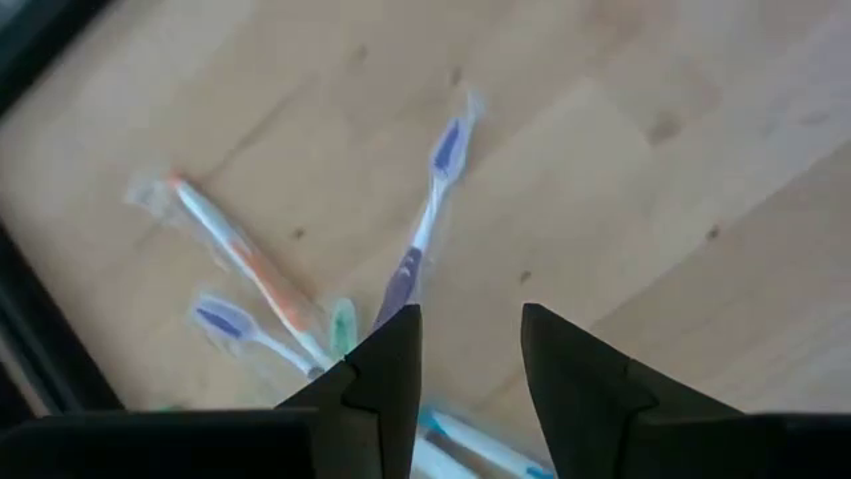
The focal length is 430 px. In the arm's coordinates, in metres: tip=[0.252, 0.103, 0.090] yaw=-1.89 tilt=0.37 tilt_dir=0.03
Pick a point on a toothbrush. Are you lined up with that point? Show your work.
Toothbrush: at (450, 148)
Spot straight below the gripper: (478, 283)
Gap right in the image: about -0.013 m
Gap up in the image: about 0.065 m
Image right, in the arm's axes = (cos(yaw), sin(yaw)) = (cos(-1.89), sin(-1.89)) = (-0.314, -0.949)
Image up, in the arm's axes = (-sin(yaw), cos(yaw)) = (0.949, -0.314)
Move = gap right * image right + gap up * image up = -0.013 * (-0.314, -0.949) + 0.065 * (0.949, -0.314) = (0.066, -0.008) m
Goal = tip + move = (0.252, 0.103) + (0.066, -0.008) = (0.318, 0.095) m
Distance to move = sqrt(0.066^2 + (-0.008)^2) = 0.066 m
Lined up (within 0.02 m)? 0.066 >= 0.02, so no
